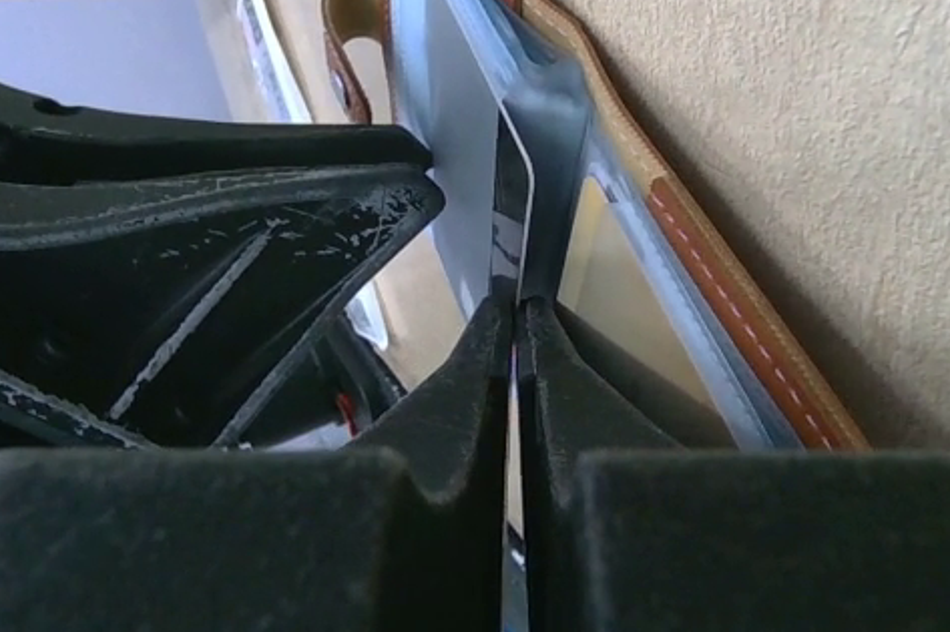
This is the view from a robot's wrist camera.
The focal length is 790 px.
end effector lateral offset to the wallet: Right: 0.3 inches.
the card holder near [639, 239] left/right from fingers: Right: 0.7 inches.
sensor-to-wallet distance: 5.0 inches.
